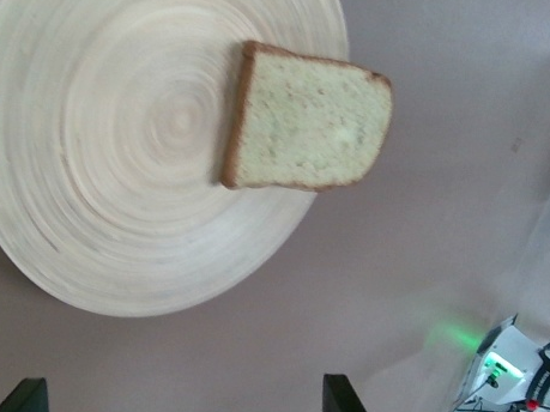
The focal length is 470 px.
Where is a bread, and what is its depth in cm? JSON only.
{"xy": [313, 115], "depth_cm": 37.8}
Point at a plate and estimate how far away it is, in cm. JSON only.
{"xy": [106, 60], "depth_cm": 29.6}
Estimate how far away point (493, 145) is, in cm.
70.3
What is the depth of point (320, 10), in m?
0.355
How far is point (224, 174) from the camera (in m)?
0.385
